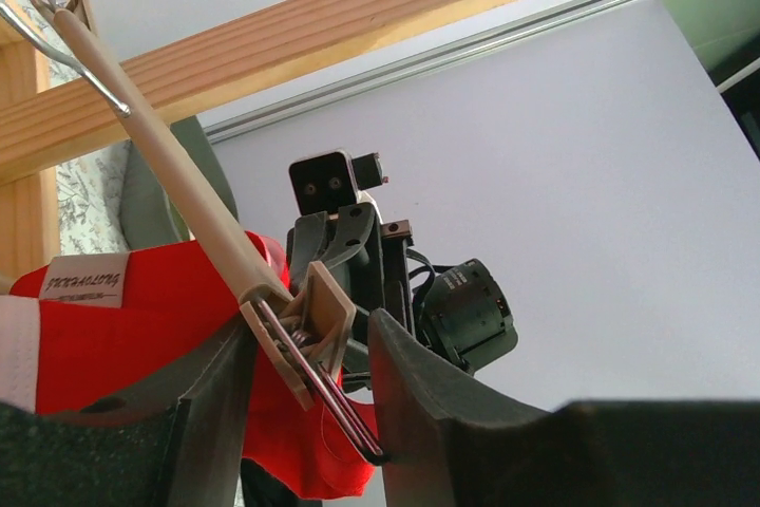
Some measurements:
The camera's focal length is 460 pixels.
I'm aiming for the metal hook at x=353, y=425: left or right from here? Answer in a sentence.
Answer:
It's right for the metal hook at x=353, y=425.
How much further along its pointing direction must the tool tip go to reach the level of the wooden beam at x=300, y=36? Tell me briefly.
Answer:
Around 17.9 centimetres to go.
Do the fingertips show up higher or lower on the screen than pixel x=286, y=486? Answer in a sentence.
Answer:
In the picture, the fingertips appear higher than pixel x=286, y=486.
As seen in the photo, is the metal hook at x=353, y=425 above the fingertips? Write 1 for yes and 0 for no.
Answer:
0.
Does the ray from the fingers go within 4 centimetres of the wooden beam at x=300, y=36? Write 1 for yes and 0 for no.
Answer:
1
